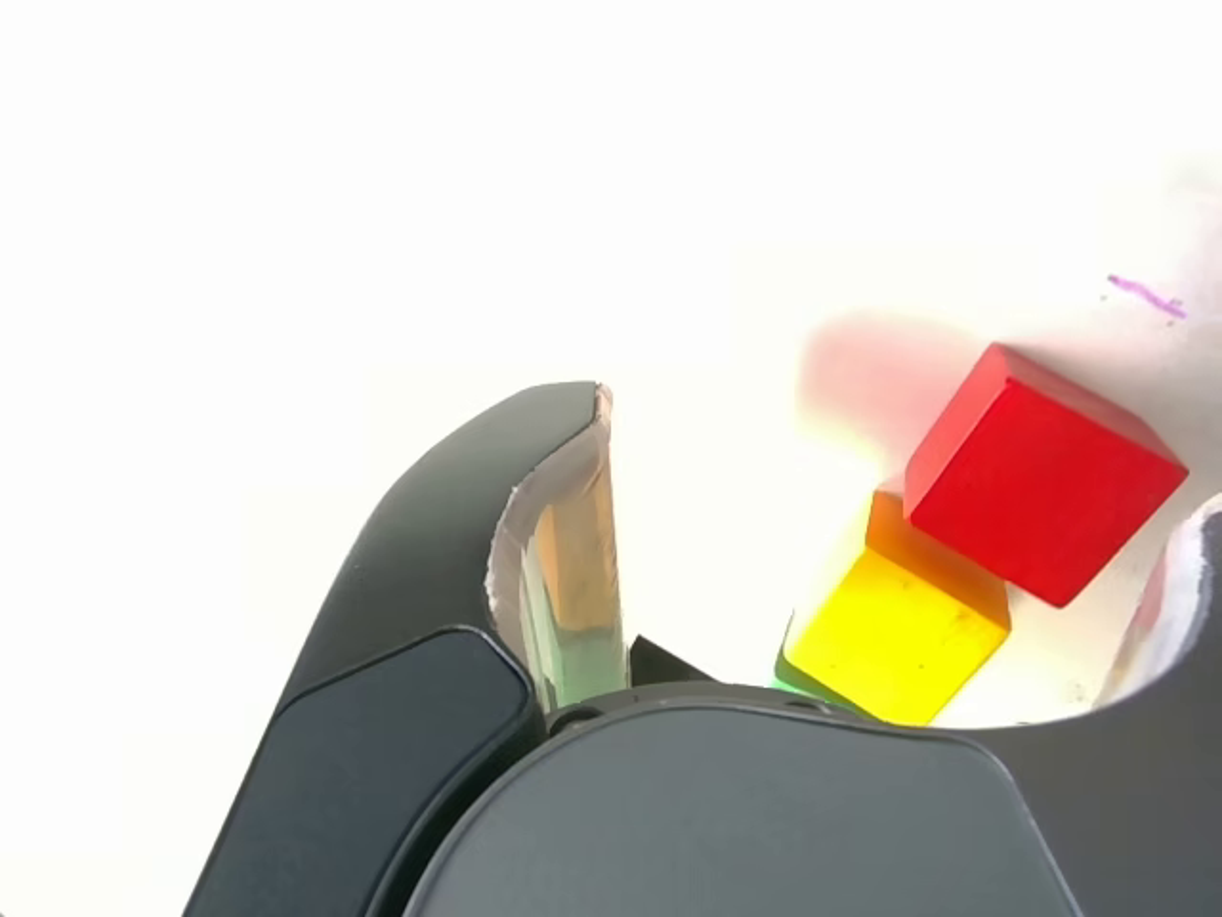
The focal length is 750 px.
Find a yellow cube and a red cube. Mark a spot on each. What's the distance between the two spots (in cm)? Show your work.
Yellow cube: pixel (913, 619), depth: about 18.1 cm
Red cube: pixel (1033, 476), depth: about 16.1 cm
Difference across the image: about 4.0 cm
Depth difference = 18.1 - 16.1 = 2.0 cm
Total distance = sqrt(difference across the image^2 + depth difference^2) = sqrt(4.0^2 + 2.0^2) = 4.5 cm
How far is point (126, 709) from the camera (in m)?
0.42
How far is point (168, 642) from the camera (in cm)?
38.0
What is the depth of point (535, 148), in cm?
22.1
